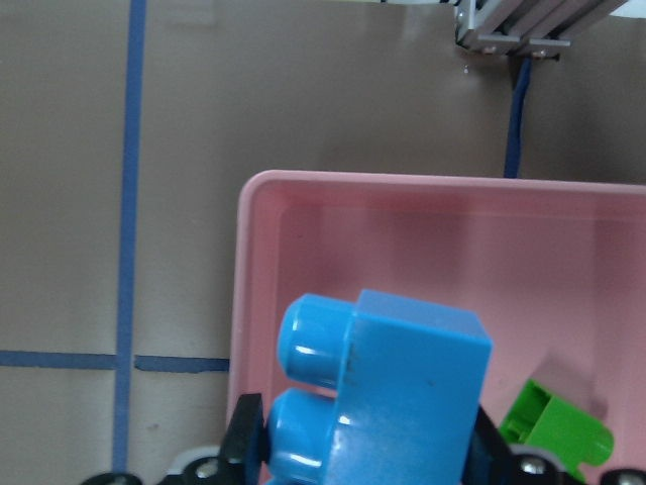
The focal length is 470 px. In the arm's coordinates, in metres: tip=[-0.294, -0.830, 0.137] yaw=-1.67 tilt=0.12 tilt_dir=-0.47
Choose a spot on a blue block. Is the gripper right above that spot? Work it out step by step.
Blue block: pixel (405, 361)
Going straight down, the gripper lands at: (362, 412)
Error right in the image ≈ 0.013 m
Error up in the image ≈ 0.020 m
Image right, in the arm's axes = (cos(yaw), sin(yaw)) = (cos(-1.67), sin(-1.67)) = (-0.099, -0.995)
Image up, in the arm's axes = (-sin(yaw), cos(yaw)) = (0.995, -0.099)
Move = error right × image right + error up × image up = 0.013 × (-0.099, -0.995) + 0.020 × (0.995, -0.099) = (0.019, -0.015) m
Target = tip + move = (-0.294, -0.830) + (0.019, -0.015) = (-0.275, -0.845) m
Length of the move = √(0.019² + (-0.015)²) = 0.024 m
Lined up (within 0.02 m)? 0.024 ≥ 0.02, so no
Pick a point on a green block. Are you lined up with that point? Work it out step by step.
Green block: pixel (541, 419)
Going straight down, the gripper lands at: (362, 412)
Error right in the image ≈ 0.118 m
Error up in the image ≈ -0.050 m
Image right, in the arm's axes = (cos(yaw), sin(yaw)) = (cos(-1.67), sin(-1.67)) = (-0.099, -0.995)
Image up, in the arm's axes = (-sin(yaw), cos(yaw)) = (0.995, -0.099)
Move = error right × image right + error up × image up = 0.118 × (-0.099, -0.995) + (-0.050) × (0.995, -0.099) = (-0.061, -0.112) m
Target = tip + move = (-0.294, -0.830) + (-0.061, -0.112) = (-0.355, -0.942) m
Length of the move = √((-0.061)² + (-0.112)²) = 0.128 m
Lined up (within 0.02 m)? 0.128 ≥ 0.02, so no
